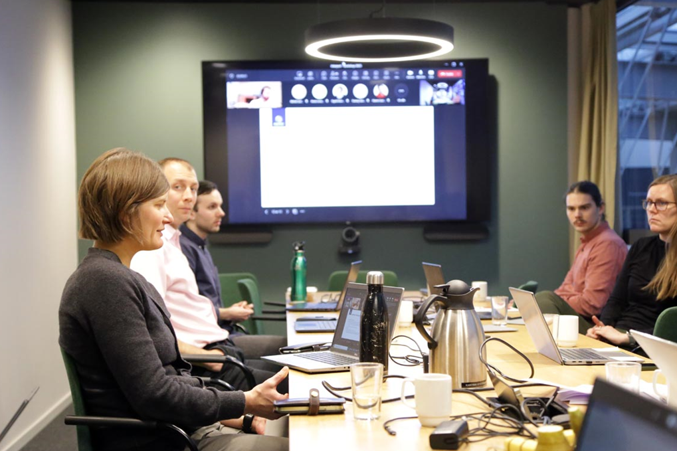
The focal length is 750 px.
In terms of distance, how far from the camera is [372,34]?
13.0 ft

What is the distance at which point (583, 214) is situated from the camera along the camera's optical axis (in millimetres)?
4510

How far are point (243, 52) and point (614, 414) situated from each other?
5.37 m

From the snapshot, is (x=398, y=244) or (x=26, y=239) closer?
(x=26, y=239)

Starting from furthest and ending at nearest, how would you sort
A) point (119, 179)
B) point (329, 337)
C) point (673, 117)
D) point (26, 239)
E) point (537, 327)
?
point (673, 117) → point (26, 239) → point (329, 337) → point (537, 327) → point (119, 179)

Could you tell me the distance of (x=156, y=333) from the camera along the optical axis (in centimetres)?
205

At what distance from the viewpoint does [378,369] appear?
5.57ft

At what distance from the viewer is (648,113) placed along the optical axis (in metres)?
5.61

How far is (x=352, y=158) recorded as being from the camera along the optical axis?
5921 mm

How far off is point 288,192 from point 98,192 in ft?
12.7

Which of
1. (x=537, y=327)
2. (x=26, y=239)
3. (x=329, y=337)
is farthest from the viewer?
(x=26, y=239)

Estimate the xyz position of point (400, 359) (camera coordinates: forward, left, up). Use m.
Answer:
(2.46, -0.20, -0.44)

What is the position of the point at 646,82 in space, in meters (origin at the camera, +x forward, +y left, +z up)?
(5.61, -2.30, 1.07)

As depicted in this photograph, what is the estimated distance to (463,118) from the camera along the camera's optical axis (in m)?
5.93

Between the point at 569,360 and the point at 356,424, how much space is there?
96 centimetres

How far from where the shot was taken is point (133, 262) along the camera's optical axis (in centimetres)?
288

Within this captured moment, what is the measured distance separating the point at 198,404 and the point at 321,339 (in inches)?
42.2

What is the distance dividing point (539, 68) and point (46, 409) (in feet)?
14.6

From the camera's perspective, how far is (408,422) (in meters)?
1.69

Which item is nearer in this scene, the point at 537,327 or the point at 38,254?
the point at 537,327

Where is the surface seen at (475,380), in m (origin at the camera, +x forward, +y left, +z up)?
(1.99, -0.36, -0.41)

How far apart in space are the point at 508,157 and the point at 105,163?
14.8 feet

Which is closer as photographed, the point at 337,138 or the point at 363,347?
the point at 363,347
